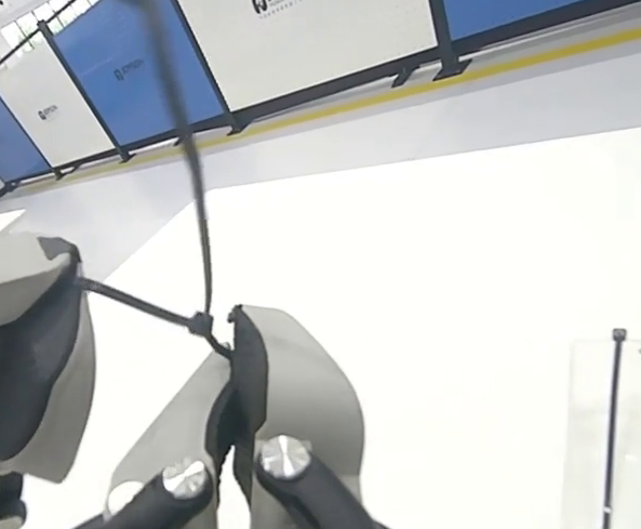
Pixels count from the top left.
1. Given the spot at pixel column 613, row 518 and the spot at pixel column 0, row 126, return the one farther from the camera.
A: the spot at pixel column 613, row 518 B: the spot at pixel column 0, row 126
B
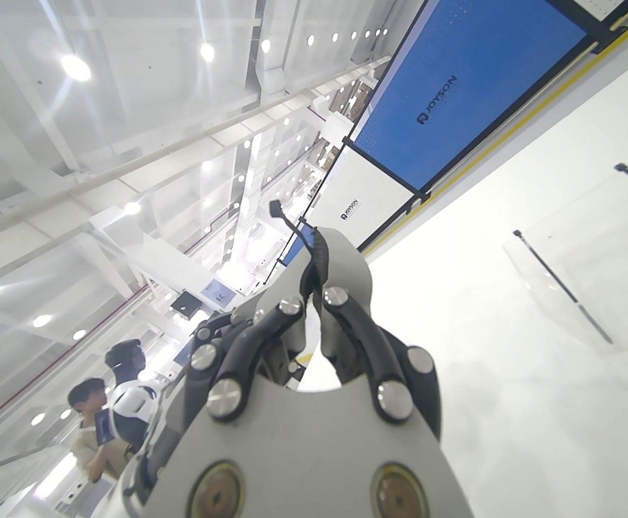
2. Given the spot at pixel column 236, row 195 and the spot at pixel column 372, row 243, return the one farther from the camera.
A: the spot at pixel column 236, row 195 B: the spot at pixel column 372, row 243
A
